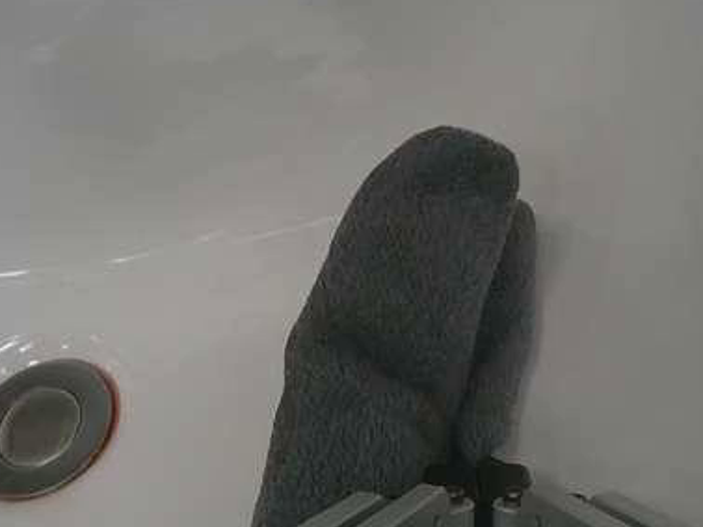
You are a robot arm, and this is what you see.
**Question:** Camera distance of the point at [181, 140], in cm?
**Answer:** 27.5 centimetres.

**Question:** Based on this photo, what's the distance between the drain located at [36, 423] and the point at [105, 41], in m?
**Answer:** 0.144 metres.

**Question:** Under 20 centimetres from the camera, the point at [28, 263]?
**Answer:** No.

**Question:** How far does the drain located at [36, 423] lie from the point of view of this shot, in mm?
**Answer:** 288 millimetres.

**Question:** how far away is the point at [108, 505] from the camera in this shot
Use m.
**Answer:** 0.265 metres.

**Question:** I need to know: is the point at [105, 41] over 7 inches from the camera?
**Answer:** Yes.

